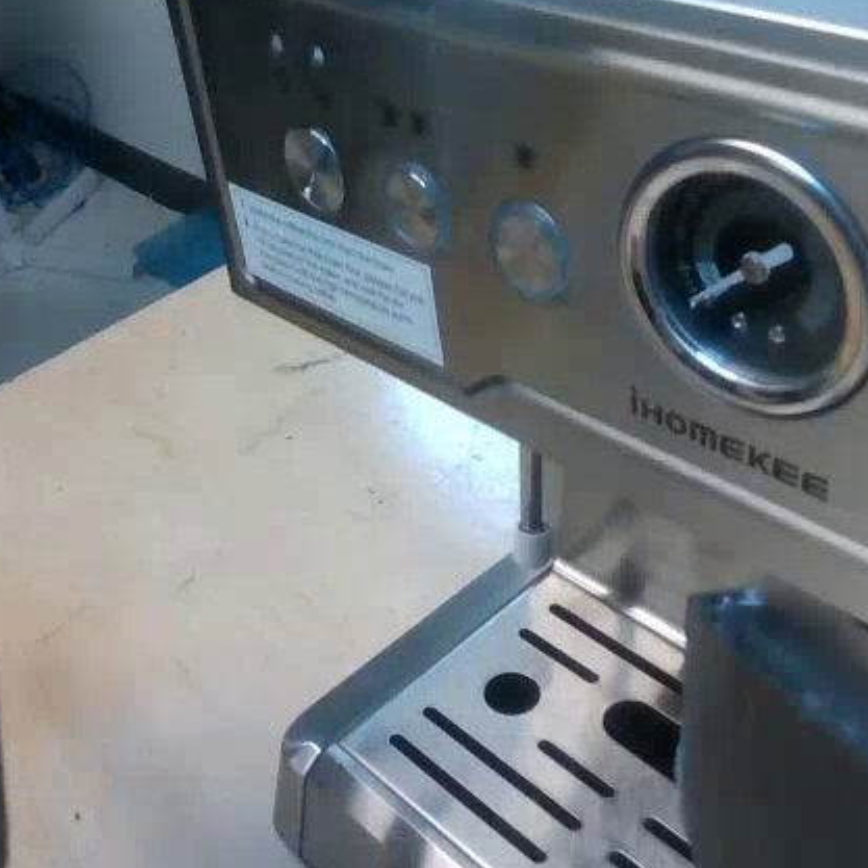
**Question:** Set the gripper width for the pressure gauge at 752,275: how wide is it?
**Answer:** Just about 4.4 centimetres.

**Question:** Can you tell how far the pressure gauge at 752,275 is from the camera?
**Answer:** Looks like 19.6 centimetres.

